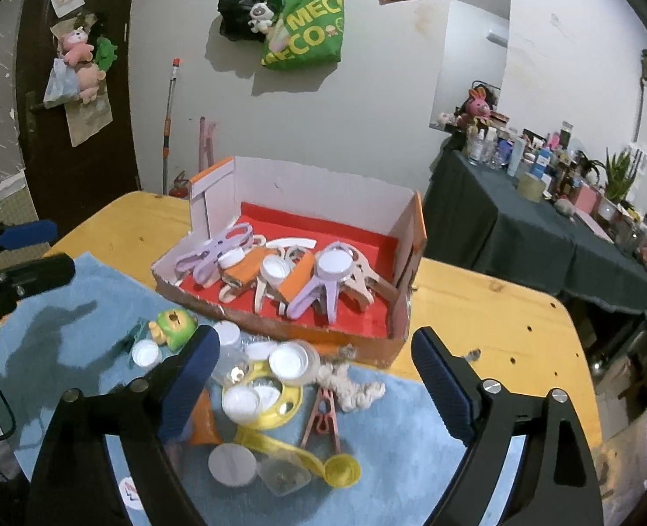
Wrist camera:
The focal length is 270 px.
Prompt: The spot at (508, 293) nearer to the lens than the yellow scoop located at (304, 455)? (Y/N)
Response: N

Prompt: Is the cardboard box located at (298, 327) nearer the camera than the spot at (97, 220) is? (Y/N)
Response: Y

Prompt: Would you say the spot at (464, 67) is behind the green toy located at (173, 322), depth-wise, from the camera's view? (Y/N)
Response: Y

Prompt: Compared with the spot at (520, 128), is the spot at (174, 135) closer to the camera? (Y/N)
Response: N

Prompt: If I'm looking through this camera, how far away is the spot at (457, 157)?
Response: roughly 34 inches

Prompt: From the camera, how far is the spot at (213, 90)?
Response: roughly 42 inches

